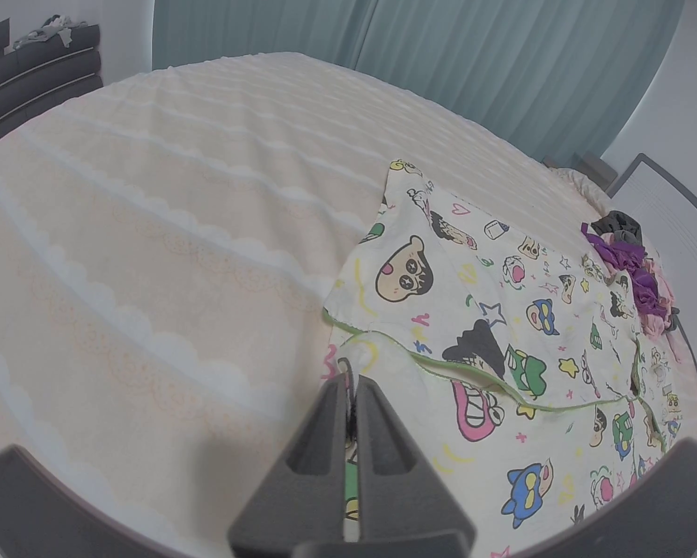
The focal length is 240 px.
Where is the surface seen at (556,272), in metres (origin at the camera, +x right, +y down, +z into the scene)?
(0.285, -0.003, 0.272)

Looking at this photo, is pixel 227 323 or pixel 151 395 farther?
pixel 227 323

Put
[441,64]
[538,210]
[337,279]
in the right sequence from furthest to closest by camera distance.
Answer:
[441,64]
[538,210]
[337,279]

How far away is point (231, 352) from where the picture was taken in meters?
0.114

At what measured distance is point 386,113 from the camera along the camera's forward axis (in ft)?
1.559

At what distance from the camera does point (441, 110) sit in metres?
0.802

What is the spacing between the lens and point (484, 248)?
0.799 ft

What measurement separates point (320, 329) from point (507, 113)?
1623 mm

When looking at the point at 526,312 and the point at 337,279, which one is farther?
the point at 526,312

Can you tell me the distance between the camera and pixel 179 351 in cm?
10.5

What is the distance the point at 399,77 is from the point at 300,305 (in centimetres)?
147.1

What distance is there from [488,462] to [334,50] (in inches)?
63.97

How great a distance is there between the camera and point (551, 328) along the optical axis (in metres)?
0.200

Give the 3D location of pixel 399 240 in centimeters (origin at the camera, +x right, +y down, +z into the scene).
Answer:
(3.8, -2.9, 17.8)

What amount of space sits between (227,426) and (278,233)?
124 millimetres

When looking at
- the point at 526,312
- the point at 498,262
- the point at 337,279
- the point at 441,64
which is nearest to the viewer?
the point at 337,279

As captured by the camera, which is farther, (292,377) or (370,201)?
(370,201)

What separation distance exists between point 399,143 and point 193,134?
0.309m

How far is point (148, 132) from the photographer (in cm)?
19.6

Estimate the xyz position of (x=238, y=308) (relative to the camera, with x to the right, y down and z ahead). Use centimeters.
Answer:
(-6.1, 1.7, 12.9)

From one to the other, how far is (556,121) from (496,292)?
1.644 metres

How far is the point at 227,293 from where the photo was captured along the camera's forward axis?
0.131 m

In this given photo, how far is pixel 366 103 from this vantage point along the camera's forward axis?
490mm
